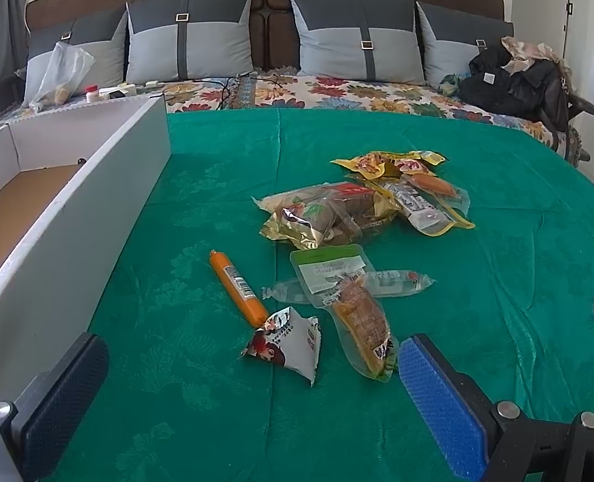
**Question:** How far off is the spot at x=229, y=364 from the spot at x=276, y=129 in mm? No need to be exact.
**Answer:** 467 mm

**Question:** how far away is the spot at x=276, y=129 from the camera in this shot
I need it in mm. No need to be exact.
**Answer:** 598 mm

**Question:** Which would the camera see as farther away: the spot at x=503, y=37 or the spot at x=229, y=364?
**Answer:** the spot at x=503, y=37

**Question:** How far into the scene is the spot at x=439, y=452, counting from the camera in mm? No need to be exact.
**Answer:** 182 mm

